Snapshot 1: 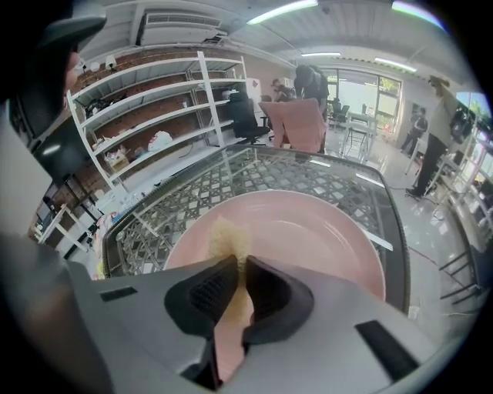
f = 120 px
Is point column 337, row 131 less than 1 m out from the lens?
No.
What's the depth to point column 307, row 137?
1.04 m.
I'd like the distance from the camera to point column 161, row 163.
1.95 m.
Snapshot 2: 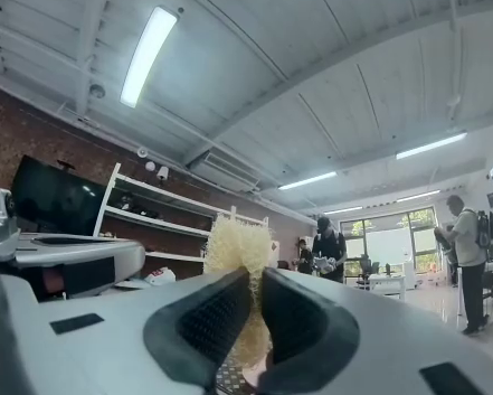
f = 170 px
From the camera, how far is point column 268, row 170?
3.51 m.
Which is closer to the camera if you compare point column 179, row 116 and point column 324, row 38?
Point column 324, row 38.
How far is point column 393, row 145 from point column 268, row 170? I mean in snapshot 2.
2.41 m.
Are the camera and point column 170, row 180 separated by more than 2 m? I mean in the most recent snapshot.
Yes.
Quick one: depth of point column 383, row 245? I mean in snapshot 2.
4.43 m.
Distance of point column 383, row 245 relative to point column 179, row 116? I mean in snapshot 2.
6.49 m.
